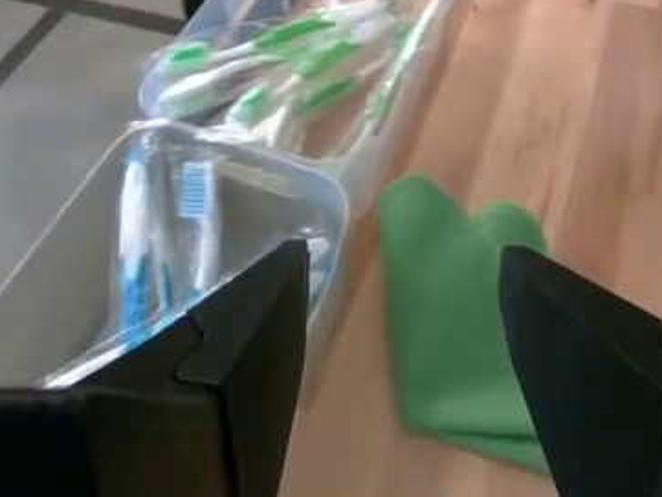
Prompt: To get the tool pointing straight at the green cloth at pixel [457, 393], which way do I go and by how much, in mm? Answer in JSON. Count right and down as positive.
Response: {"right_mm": 41, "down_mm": 148}

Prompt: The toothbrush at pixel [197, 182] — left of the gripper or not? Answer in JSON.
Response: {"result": true}

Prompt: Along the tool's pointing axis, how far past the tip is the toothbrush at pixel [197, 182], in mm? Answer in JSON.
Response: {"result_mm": 191}

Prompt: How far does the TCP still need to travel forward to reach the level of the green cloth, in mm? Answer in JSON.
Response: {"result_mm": 146}

